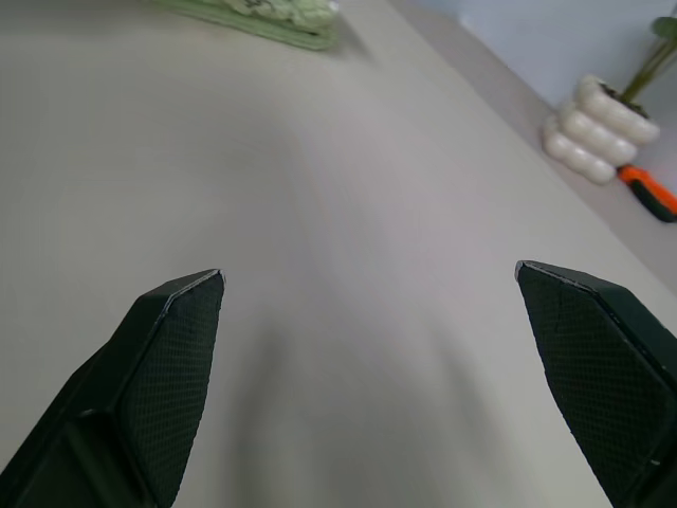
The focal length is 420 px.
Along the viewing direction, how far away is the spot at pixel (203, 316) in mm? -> 89 mm.
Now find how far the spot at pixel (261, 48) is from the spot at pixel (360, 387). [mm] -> 308 mm.
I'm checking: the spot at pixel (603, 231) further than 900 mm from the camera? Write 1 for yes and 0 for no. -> 0
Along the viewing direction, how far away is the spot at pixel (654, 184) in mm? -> 501 mm.
